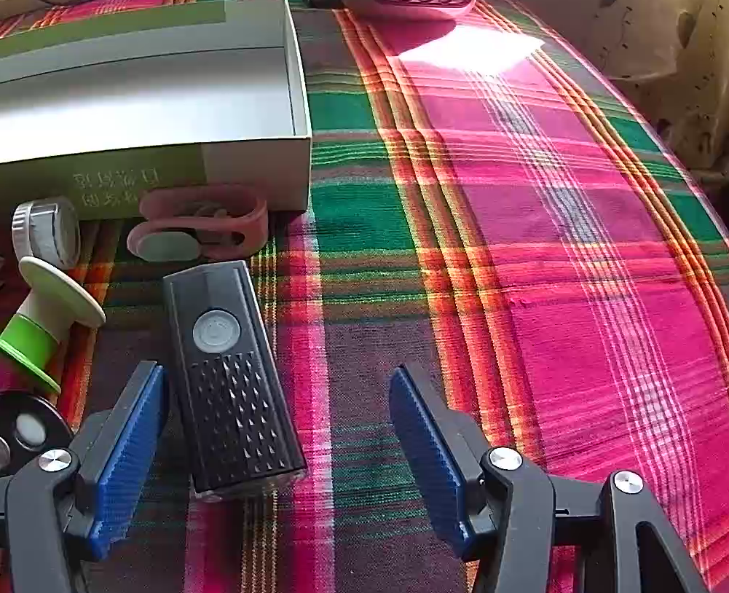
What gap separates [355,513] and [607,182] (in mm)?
203

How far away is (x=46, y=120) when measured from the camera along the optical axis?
0.185m

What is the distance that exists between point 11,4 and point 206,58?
12.20 inches

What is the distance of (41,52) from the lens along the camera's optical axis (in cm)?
19.7

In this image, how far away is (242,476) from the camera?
9.5 centimetres

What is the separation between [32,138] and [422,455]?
0.761ft

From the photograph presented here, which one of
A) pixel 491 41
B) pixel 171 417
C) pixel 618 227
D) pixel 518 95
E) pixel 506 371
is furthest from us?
pixel 491 41

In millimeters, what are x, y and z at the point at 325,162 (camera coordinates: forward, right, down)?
(187, -16, -57)

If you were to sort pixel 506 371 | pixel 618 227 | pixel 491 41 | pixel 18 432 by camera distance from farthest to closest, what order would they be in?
pixel 491 41
pixel 618 227
pixel 506 371
pixel 18 432

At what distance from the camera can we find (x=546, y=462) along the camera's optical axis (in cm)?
12.8

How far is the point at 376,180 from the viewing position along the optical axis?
0.606ft

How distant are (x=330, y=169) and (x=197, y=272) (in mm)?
86

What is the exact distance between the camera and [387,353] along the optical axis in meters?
0.142

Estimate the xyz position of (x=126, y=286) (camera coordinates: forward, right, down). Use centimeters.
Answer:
(14.0, -8.2, -0.2)

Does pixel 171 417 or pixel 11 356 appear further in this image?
pixel 171 417

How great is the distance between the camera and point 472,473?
0.258 feet

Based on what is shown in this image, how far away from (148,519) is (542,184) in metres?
0.209

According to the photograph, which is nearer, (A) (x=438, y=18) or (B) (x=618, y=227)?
(B) (x=618, y=227)

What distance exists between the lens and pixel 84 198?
0.141 meters

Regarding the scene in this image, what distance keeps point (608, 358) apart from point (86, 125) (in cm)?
26.1

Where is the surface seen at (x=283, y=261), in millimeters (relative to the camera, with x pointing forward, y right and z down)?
(155, -28, -12)

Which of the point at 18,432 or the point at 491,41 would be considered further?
the point at 491,41

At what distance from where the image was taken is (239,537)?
0.104 meters
